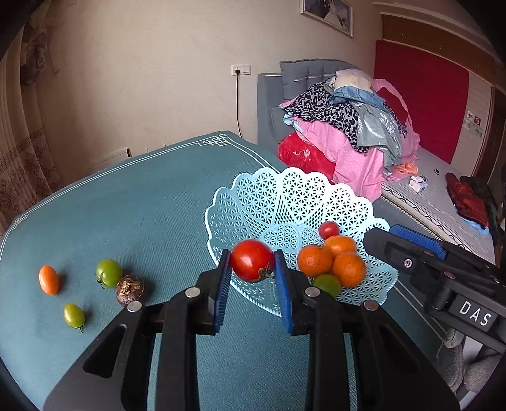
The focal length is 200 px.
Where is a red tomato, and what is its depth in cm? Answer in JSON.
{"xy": [252, 260], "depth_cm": 10.8}
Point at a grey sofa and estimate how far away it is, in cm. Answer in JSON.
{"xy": [272, 91], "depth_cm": 143.4}
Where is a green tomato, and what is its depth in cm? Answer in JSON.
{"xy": [108, 272], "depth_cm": 16.7}
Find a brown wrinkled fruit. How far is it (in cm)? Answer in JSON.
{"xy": [130, 290], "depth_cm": 16.2}
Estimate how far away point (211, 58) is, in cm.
111.1
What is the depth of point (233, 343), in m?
0.152
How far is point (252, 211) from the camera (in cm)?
25.5
